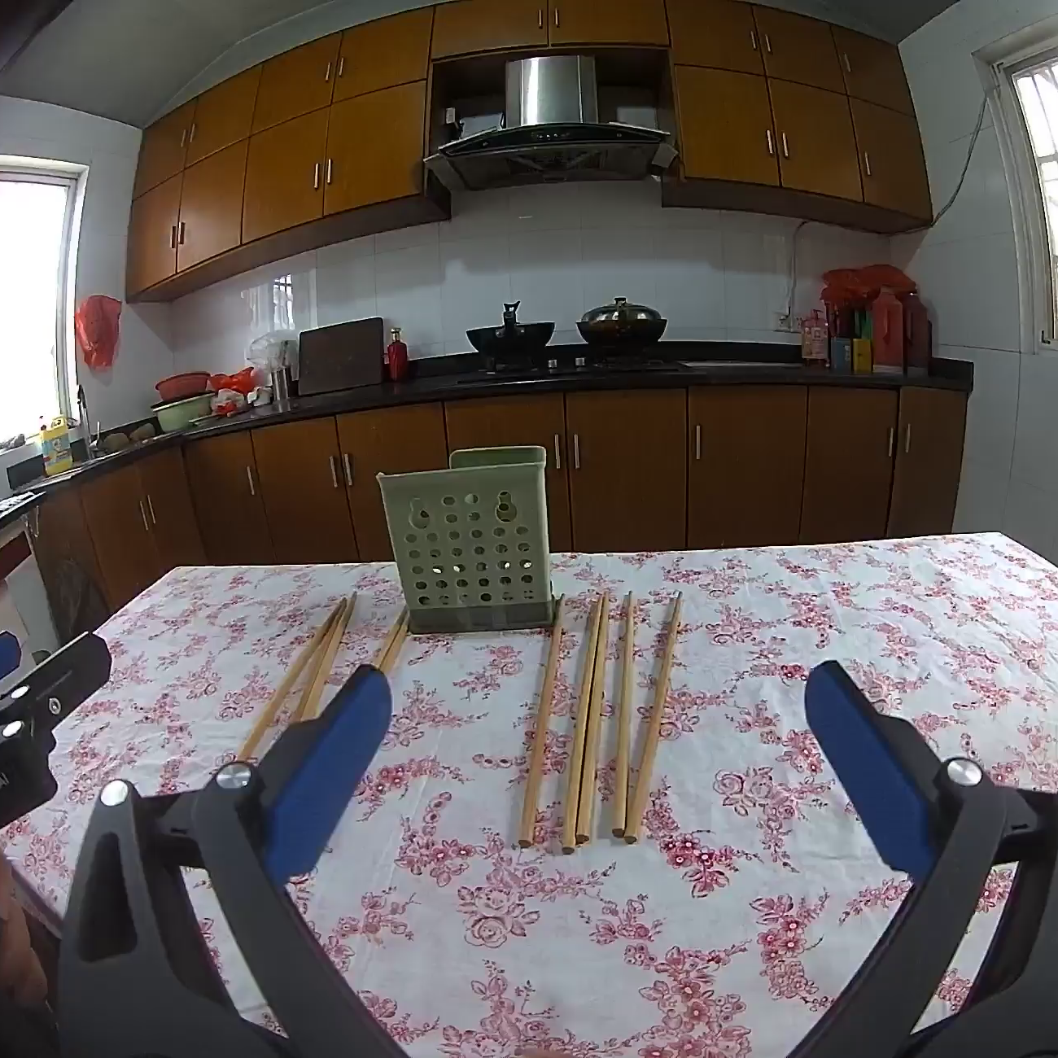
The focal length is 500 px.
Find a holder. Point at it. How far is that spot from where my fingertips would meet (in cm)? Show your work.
Where the fingertips would meet: pixel (604, 668), depth ≈ 12.9 cm
Holder: pixel (473, 542), depth ≈ 38.6 cm
Forward = object depth - fingertip depth = 38.6 - 12.9 = 25.7 cm
Right of the fingertips ≈ -10.1 cm
Down from the fingertips ≈ -2.8 cm
Distance = sqrt(forward^2 + right^2 + down^2) = sqrt(25.7^2 + (-10.1)^2 + (-2.8)^2) = 27.8 cm
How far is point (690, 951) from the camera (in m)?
0.15
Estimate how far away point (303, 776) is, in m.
0.07
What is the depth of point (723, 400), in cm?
150.1
